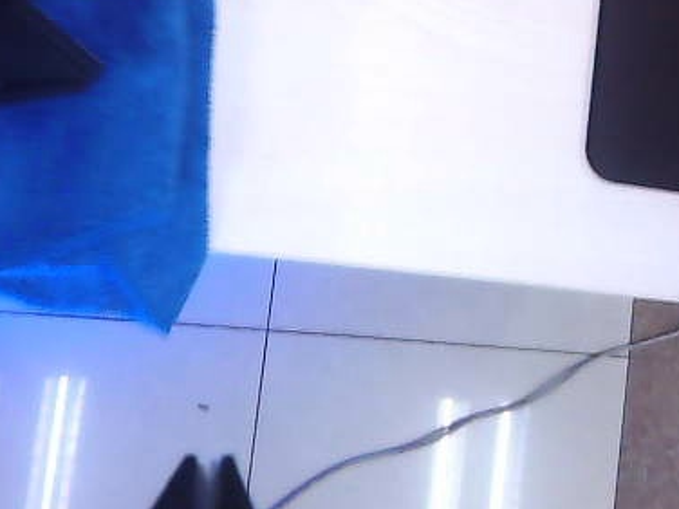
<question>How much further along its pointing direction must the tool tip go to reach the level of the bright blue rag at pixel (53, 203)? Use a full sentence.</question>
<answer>For the fingertips to be even with the bright blue rag at pixel (53, 203), the arm must advance 16.6 cm.</answer>
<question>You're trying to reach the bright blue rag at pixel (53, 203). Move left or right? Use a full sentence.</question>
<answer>Horizontally, the bright blue rag at pixel (53, 203) is offset from the gripper to the left.</answer>
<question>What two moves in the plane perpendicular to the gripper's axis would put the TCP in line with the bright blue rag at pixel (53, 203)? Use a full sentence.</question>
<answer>It's 7.3 cm to the left and 8.2 cm down in the gripper's frame.</answer>
